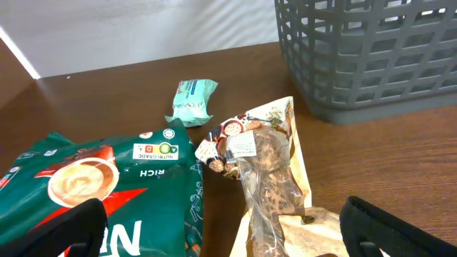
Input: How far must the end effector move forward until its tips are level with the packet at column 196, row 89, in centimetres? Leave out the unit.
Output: 29.8
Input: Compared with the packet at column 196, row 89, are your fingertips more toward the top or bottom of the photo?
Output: bottom
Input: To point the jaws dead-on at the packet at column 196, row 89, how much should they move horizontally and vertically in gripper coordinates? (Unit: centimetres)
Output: 5.4 left, 3.7 down
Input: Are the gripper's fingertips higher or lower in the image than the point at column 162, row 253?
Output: higher
